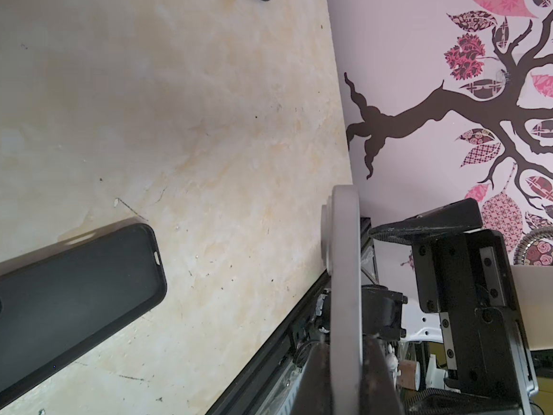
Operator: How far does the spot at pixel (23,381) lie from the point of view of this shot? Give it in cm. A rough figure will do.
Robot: 26 cm.
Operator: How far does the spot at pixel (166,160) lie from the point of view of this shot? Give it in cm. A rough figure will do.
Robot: 35 cm.
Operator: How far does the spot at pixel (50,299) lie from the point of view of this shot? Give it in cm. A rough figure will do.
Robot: 27 cm.
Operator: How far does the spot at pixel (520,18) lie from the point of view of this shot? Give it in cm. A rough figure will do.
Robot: 51 cm.
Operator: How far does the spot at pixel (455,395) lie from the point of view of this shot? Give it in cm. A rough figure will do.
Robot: 20 cm.
